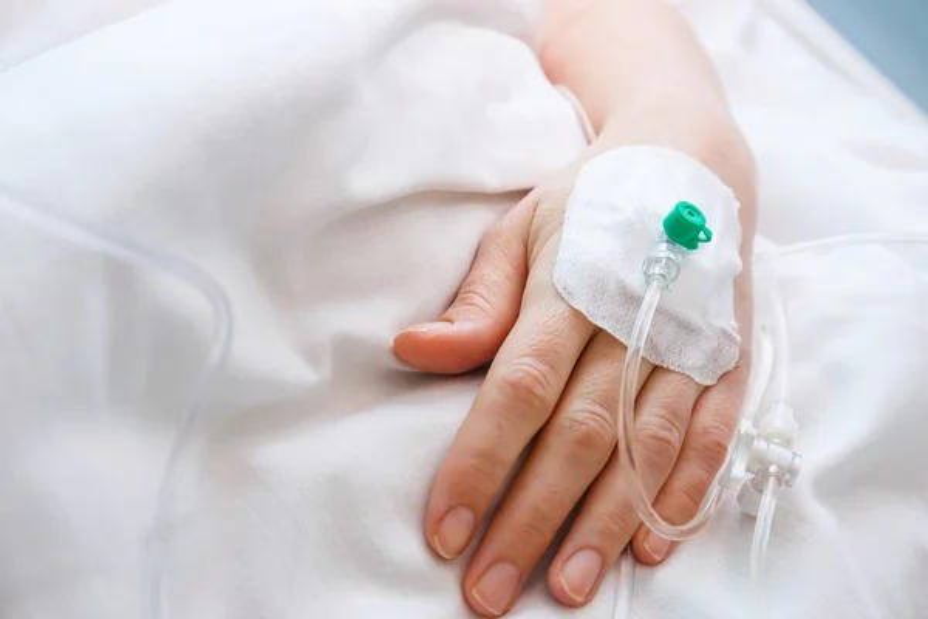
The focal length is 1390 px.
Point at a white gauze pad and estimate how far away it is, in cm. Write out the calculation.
Pixel: (625, 245)
Edges: (603, 155), (715, 381)
Apparent size = sqrt((715 - 603)^2 + (381 - 155)^2) = 252 px
Physical size: about 8.0 cm
Distance = focal length * physical size / apparent size = 1390 * 8.0 / 252 = 44.1 cm
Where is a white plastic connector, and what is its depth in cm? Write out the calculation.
Pixel: (763, 461)
Edges: (740, 506), (788, 418)
Apparent size = sqrt((788 - 740)^2 + (506 - 418)^2) = 100 px
Physical size: about 3.1 cm
Distance = focal length * physical size / apparent size = 1390 * 3.1 / 100 = 43.1 cm
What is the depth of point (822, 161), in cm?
55.8
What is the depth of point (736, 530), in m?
0.428
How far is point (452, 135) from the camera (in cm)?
45.1
